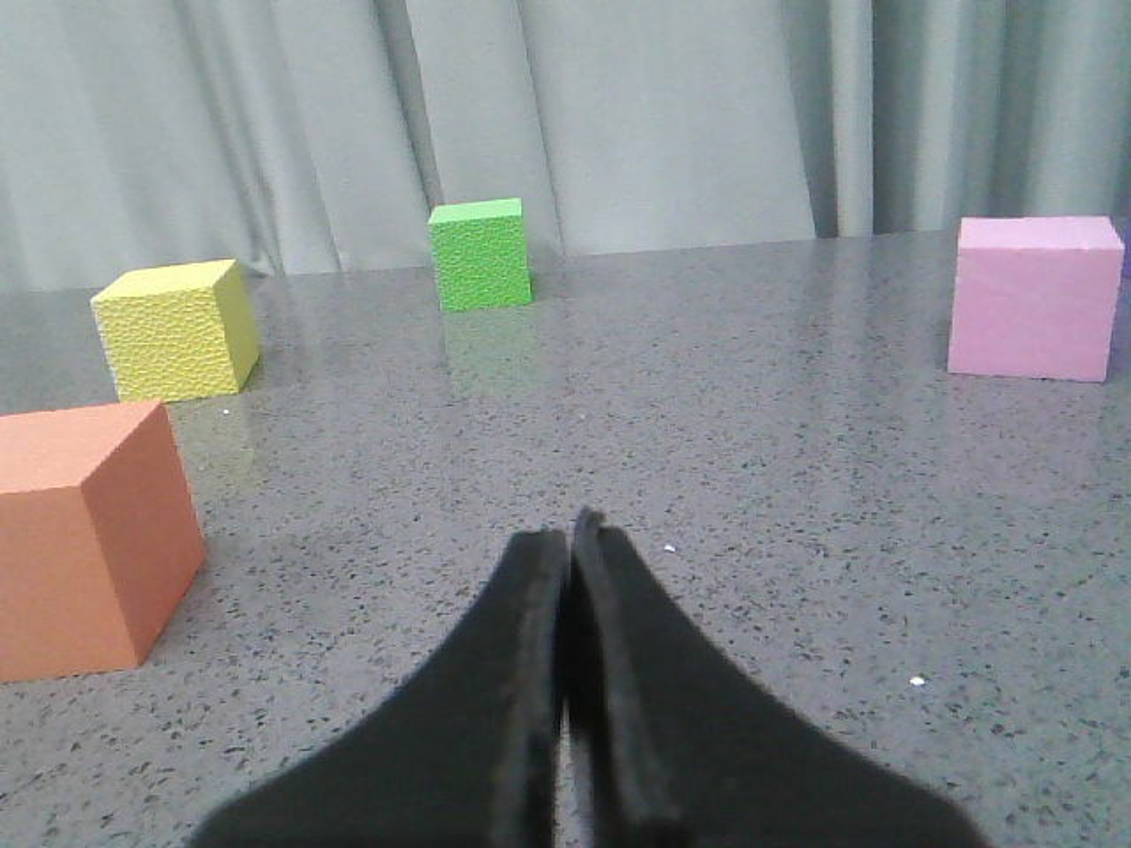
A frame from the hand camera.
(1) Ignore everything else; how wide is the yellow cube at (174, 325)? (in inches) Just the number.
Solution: 3.1
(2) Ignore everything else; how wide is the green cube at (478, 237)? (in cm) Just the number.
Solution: 5.9
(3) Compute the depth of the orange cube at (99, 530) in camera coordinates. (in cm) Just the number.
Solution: 24.3
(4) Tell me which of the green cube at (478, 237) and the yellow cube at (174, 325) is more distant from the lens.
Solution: green cube
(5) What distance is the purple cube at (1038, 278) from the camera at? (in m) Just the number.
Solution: 0.371
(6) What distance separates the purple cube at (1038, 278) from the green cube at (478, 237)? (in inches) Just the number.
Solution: 12.5
